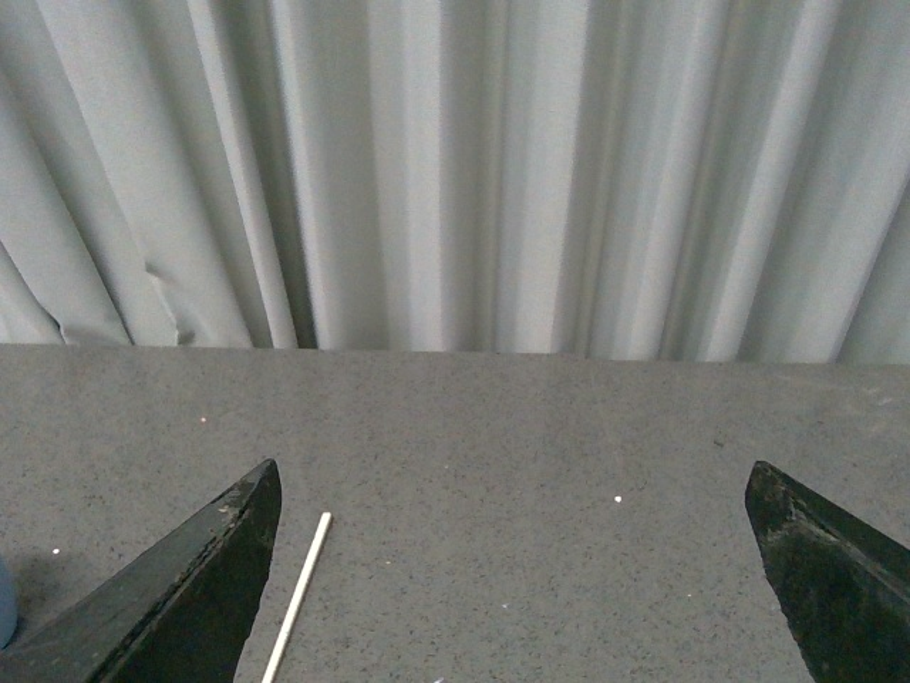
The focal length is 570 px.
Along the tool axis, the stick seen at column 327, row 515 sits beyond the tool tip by 0.254 meters.
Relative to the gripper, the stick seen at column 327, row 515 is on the left.
